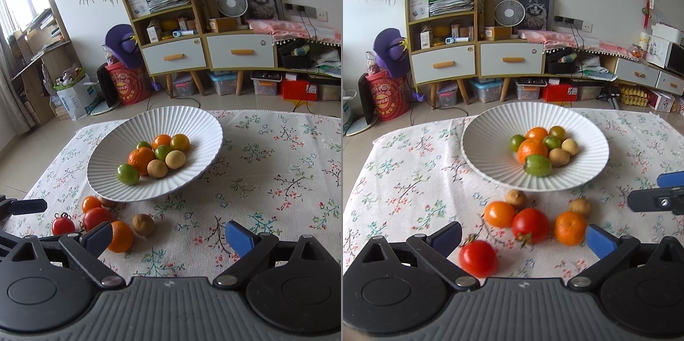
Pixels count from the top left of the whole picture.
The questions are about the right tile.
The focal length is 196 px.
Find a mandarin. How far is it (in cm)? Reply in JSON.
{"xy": [569, 227], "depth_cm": 18.7}
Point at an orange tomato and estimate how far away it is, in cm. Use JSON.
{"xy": [499, 213], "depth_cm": 20.1}
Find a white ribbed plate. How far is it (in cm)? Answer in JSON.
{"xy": [487, 146], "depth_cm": 27.6}
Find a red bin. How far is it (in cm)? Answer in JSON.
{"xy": [387, 96], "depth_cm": 90.4}
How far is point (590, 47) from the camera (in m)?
0.959
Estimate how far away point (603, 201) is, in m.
0.239
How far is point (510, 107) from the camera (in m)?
0.327
